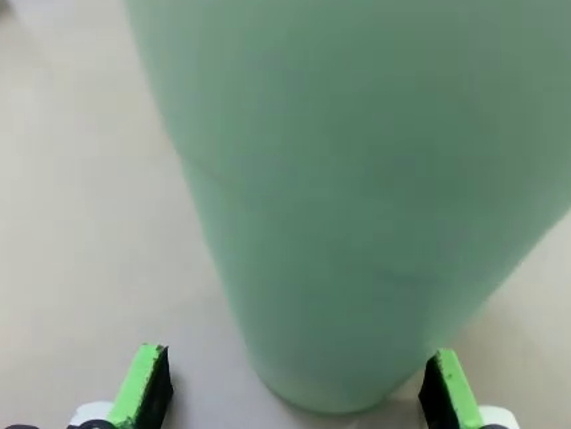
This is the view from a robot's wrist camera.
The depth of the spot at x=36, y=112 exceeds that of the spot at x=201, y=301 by 0.080m.
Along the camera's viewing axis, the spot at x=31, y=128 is 0.241m out.
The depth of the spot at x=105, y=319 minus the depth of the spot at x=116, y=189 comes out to -0.037m.
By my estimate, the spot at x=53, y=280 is 0.178m from the camera.
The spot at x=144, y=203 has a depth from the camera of 0.197m.
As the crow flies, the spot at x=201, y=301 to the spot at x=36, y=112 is 0.165m.
